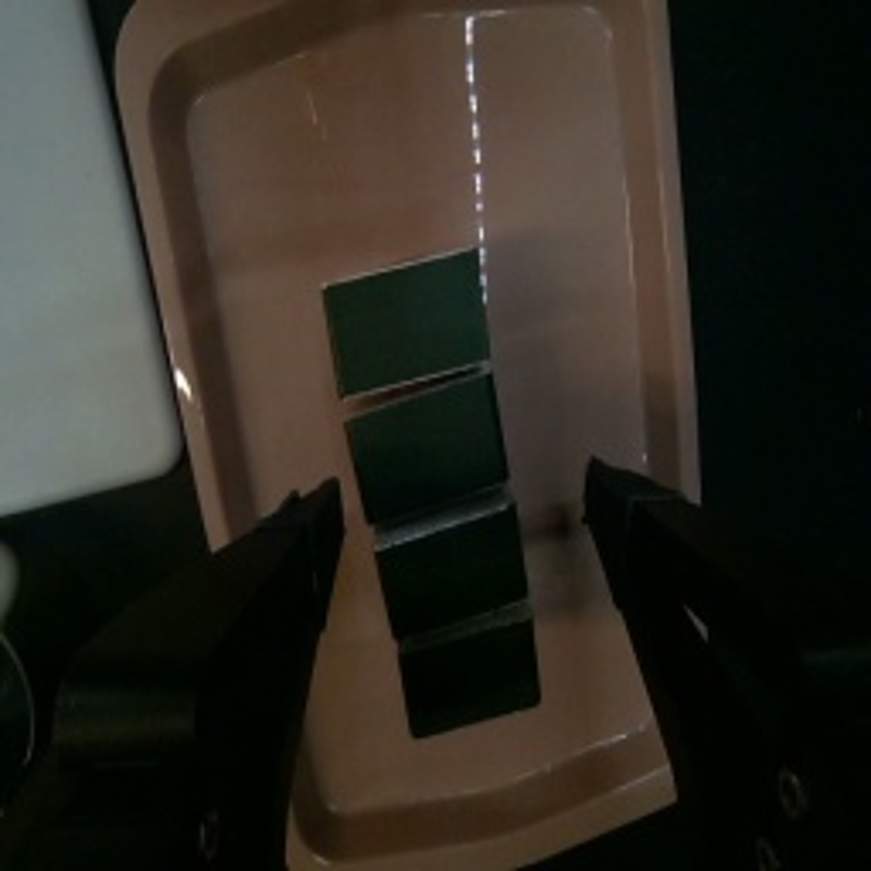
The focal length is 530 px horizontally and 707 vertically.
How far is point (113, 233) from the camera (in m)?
0.16
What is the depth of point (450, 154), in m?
0.16
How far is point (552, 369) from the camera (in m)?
0.17
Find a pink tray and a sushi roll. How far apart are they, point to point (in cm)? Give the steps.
Pink tray: pixel (239, 205), depth ≈ 15.9 cm
Sushi roll: pixel (437, 478), depth ≈ 12.5 cm
Gap across the image ≈ 8.4 cm
Depth gap = 15.9 - 12.5 = 3.4 cm
Total distance = sqrt(gap across the image^2 + depth gap^2) = sqrt(8.4^2 + 3.4^2) = 9.1 cm
